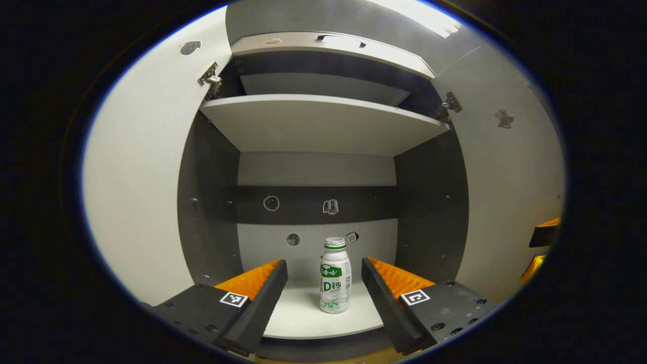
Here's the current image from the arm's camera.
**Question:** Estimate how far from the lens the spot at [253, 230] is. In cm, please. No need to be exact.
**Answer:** 40 cm

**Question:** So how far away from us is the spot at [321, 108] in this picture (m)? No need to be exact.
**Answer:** 0.25 m

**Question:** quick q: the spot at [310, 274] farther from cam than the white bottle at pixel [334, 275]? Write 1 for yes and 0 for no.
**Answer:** 1

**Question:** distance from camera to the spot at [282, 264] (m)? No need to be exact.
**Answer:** 0.14 m

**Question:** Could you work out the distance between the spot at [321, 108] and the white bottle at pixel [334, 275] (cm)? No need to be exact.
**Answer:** 33 cm

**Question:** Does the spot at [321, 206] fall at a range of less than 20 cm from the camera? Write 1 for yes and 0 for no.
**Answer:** 0

